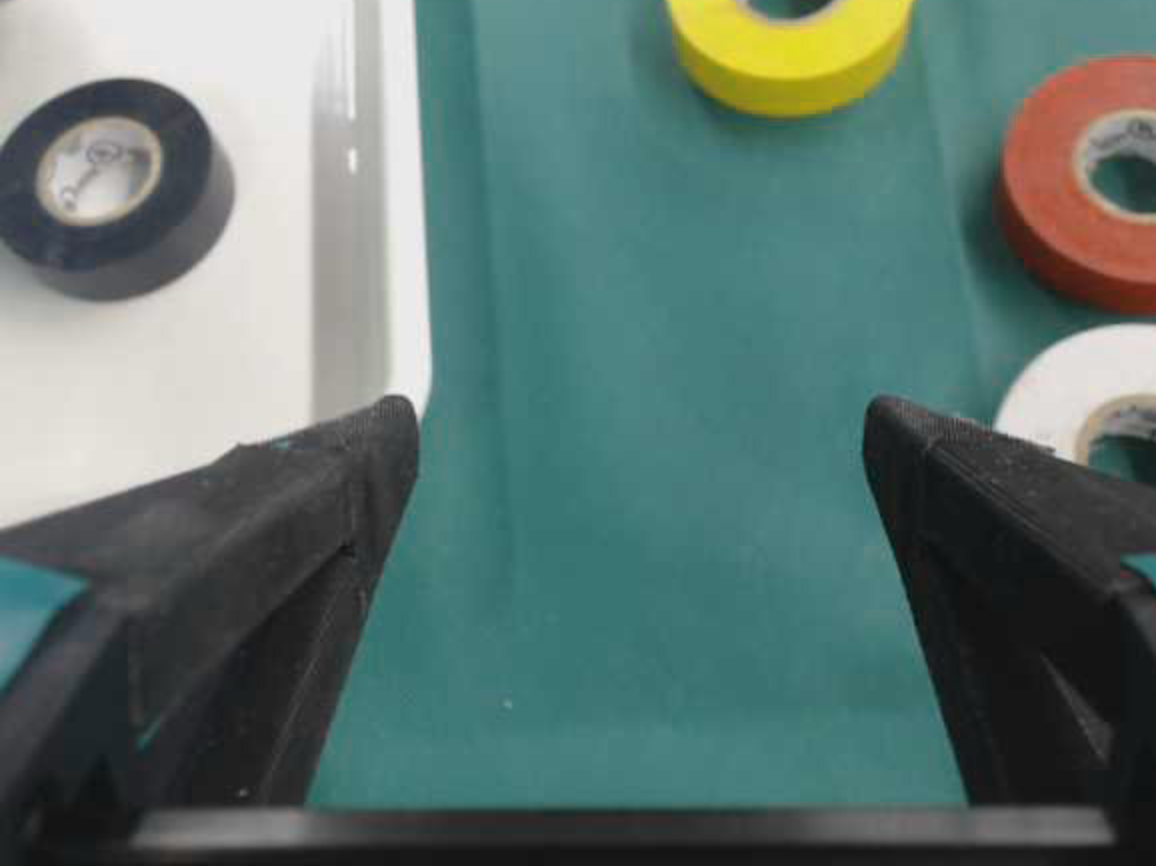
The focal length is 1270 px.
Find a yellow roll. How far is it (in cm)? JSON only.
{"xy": [763, 65], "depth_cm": 37.3}
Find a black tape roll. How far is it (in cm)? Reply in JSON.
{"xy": [131, 135], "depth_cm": 37.9}
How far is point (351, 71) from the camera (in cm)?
40.7
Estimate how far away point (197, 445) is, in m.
0.35
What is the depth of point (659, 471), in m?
0.34
